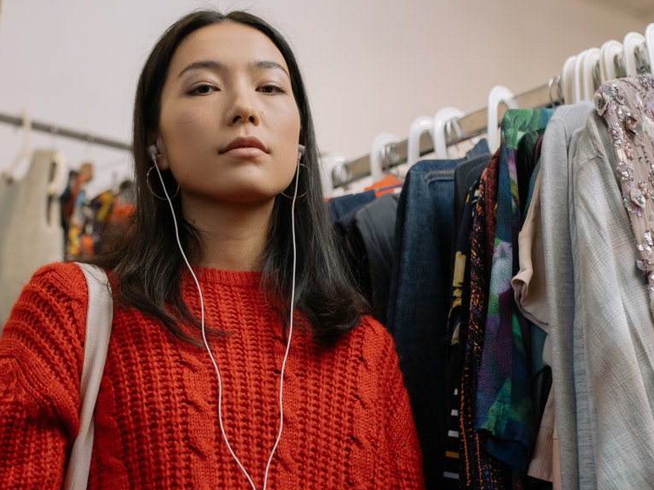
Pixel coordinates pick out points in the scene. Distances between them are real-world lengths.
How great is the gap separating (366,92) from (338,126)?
17 centimetres

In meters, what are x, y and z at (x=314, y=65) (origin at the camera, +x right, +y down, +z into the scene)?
(-0.04, -0.53, 2.68)

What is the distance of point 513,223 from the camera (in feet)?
3.97

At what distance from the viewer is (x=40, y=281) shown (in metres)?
1.06

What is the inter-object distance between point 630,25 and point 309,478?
306 centimetres

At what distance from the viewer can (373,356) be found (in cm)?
120

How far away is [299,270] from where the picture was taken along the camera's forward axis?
1.24 meters

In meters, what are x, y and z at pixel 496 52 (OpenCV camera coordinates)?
(0.59, -0.66, 3.15)

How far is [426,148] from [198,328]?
2.44 feet

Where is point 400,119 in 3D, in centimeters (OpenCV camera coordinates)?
(23, -40, 284)

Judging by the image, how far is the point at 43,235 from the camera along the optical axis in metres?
1.96

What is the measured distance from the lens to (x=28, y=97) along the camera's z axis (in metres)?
2.23

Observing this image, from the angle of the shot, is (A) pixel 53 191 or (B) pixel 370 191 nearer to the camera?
(B) pixel 370 191

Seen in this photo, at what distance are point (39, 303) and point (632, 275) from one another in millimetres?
695

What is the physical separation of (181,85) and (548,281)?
54 centimetres

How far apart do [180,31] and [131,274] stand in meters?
0.37

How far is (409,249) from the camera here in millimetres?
1363

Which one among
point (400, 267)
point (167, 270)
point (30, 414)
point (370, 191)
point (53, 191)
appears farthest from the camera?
point (53, 191)

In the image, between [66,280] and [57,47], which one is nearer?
[66,280]

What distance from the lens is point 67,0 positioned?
7.67ft

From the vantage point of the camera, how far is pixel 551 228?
1134 mm

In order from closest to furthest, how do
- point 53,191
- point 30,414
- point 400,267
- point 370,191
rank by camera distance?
point 30,414, point 400,267, point 370,191, point 53,191
